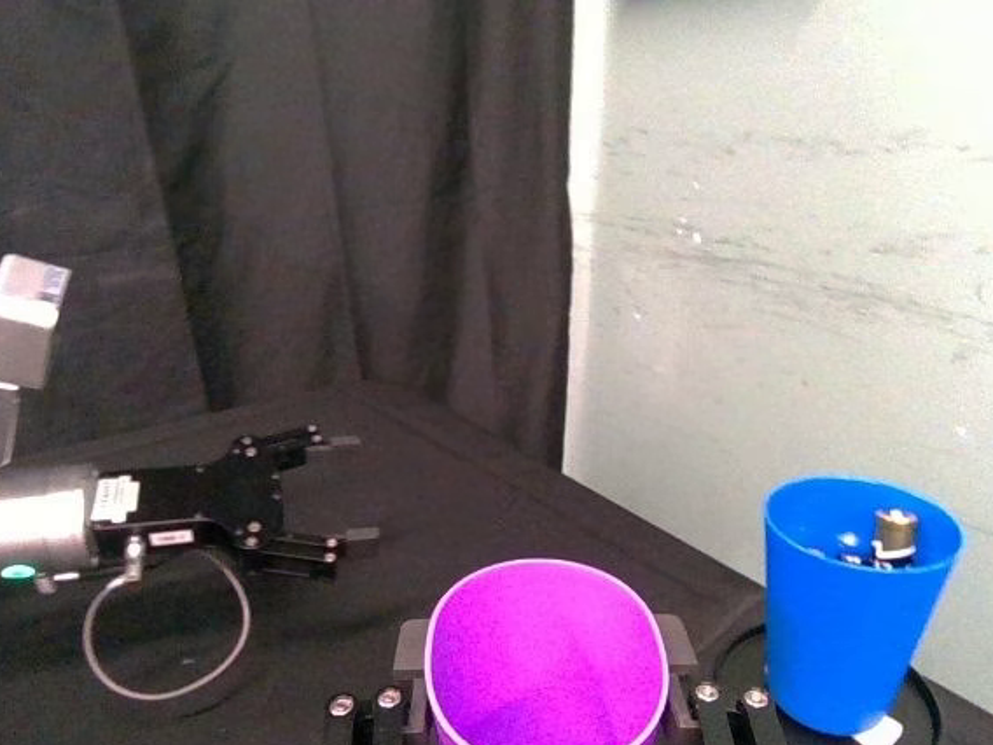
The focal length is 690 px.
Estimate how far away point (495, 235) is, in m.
0.916
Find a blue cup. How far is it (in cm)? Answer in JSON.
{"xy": [847, 621], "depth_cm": 22.6}
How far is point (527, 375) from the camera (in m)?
0.991
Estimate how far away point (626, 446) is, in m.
1.004
